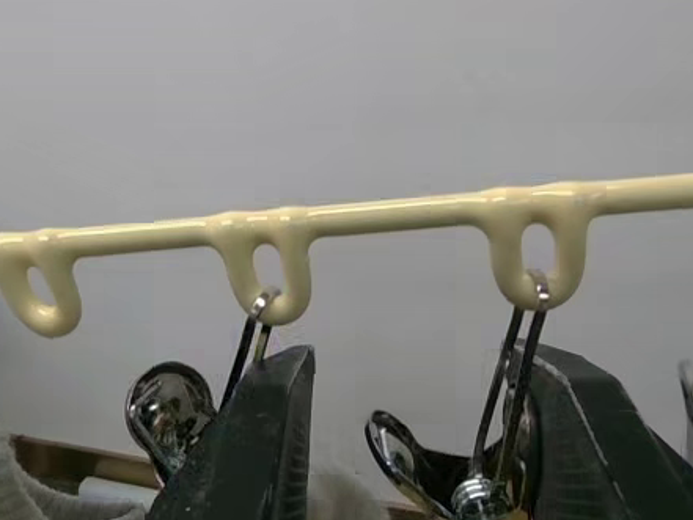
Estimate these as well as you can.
Between point (495, 266) and point (619, 443), the object deeper in the scene is point (495, 266).
Point (495, 266) lies at a distance from point (239, 429) of about 5.2 cm.
The estimated depth of point (632, 410) from the camera is 7.5 cm.
In this photo, of point (678, 181) and point (239, 429), the one closer to the camera is point (239, 429).
The z-distance from the camera to point (458, 73) is 71.1 cm.
Measured from the camera, point (610, 467) is 6.6 cm away.
